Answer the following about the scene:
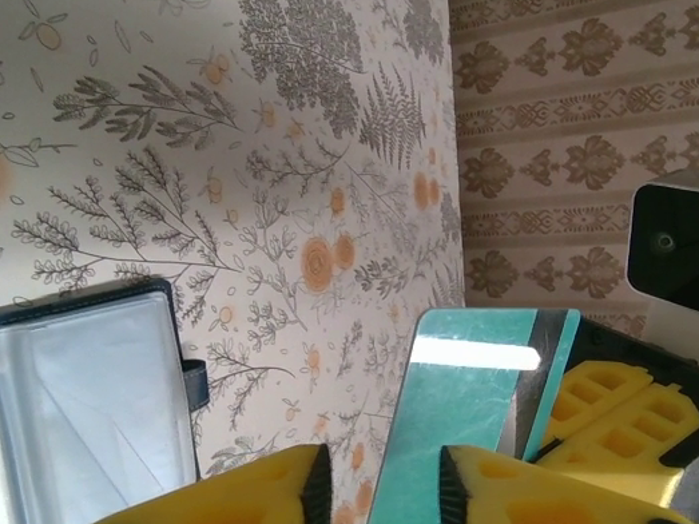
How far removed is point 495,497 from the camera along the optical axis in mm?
68

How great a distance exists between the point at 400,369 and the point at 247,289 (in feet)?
0.758

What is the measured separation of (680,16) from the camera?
0.581 metres

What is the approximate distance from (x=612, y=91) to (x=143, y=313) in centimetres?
61.5

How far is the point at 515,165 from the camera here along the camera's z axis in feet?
2.265

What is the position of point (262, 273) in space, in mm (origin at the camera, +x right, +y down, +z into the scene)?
(-52, 7, 316)

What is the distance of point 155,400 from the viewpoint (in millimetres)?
229

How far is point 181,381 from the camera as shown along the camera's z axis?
241 millimetres

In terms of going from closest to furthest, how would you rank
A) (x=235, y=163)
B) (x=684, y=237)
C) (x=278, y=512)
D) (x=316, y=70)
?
(x=278, y=512) < (x=684, y=237) < (x=235, y=163) < (x=316, y=70)

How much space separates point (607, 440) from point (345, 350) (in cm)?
27.3

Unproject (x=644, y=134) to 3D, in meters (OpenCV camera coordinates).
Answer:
(0.356, -0.154, 0.610)

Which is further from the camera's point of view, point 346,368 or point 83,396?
point 346,368

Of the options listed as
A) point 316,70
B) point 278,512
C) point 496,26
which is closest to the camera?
point 278,512

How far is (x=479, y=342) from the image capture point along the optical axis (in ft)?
0.368

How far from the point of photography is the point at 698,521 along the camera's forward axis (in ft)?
0.458

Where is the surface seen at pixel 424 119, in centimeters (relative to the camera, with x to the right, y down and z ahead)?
(8.1, -15.2, 55.8)

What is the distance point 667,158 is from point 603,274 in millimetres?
157

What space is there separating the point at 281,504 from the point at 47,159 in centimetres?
18.6

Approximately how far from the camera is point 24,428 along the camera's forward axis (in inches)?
7.25

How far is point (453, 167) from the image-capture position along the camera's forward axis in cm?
64.5

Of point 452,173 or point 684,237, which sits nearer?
point 684,237

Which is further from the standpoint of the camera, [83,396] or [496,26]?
[496,26]

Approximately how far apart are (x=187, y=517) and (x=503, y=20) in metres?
0.739
